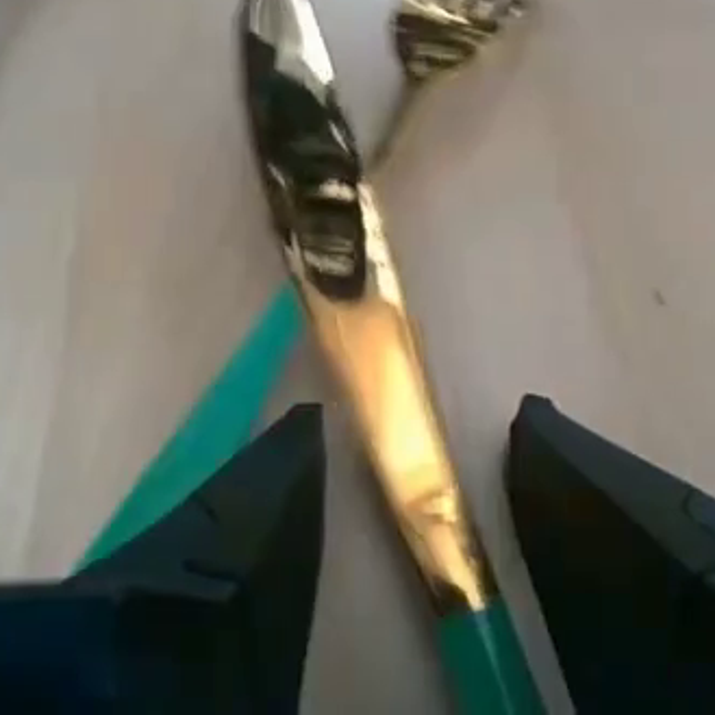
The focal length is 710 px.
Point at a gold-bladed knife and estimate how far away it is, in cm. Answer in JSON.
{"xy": [350, 335], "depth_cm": 10.4}
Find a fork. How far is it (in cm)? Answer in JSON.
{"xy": [431, 31], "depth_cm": 12.9}
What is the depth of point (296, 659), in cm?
8.2
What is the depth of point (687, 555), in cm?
6.2
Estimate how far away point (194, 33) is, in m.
0.154
